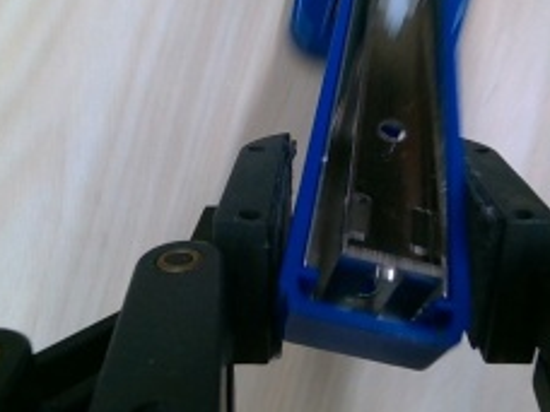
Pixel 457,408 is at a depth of 14.0 cm.
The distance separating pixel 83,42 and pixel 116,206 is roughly 5.0 cm.
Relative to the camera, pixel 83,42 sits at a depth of 15.7 cm.
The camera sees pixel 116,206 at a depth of 15.0 cm.
